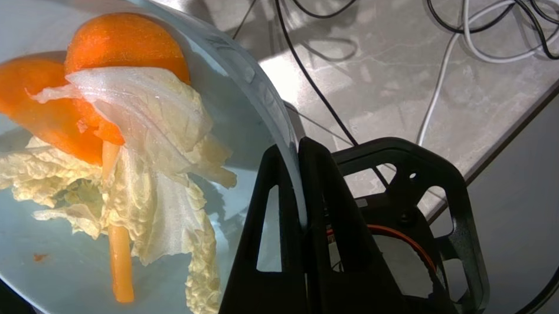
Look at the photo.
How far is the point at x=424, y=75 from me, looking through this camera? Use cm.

70.2 cm

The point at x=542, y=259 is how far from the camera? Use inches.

21.9 in

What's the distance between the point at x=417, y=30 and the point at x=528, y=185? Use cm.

32.3 cm

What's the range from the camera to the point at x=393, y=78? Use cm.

70.3 cm

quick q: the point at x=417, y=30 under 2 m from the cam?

yes

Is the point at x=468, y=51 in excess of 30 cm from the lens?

yes

